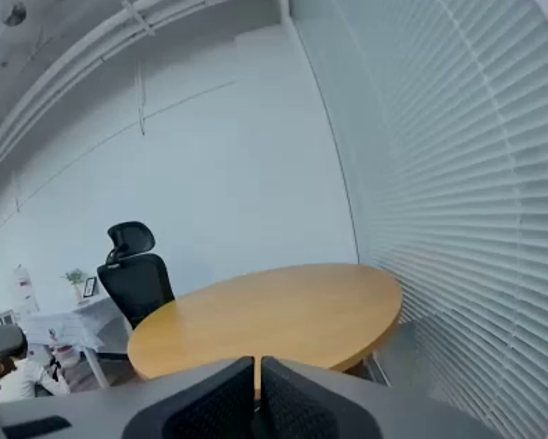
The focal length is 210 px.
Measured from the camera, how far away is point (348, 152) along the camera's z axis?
3.167 feet

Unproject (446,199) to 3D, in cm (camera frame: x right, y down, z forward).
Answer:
(36.2, -5.6, 38.6)

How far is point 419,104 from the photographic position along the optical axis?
405mm

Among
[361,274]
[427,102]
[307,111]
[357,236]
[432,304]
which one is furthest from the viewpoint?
[307,111]

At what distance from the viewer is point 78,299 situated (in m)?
1.416

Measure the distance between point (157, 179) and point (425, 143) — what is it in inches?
62.92

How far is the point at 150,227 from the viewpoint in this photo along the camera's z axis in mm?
1454

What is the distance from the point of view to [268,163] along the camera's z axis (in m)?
1.337

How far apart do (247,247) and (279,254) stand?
0.212 m

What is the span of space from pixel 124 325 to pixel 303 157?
2104 mm

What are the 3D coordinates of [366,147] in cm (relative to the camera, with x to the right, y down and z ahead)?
(34.1, -27.1, 75.4)

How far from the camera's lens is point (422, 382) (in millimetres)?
477

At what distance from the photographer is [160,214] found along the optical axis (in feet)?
4.747

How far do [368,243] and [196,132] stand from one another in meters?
1.330

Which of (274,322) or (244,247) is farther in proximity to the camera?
(244,247)

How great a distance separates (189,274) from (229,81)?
1429mm

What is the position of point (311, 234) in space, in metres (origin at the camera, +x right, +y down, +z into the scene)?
(0.224, 0.084, 1.251)

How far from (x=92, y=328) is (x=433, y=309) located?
1859 millimetres

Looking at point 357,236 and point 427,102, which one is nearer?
point 427,102

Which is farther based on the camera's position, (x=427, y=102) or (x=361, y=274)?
(x=361, y=274)

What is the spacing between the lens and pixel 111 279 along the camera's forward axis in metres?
0.873

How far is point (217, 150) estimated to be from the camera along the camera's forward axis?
4.617 feet

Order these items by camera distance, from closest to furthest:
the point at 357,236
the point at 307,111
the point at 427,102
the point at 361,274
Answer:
the point at 427,102 → the point at 361,274 → the point at 357,236 → the point at 307,111
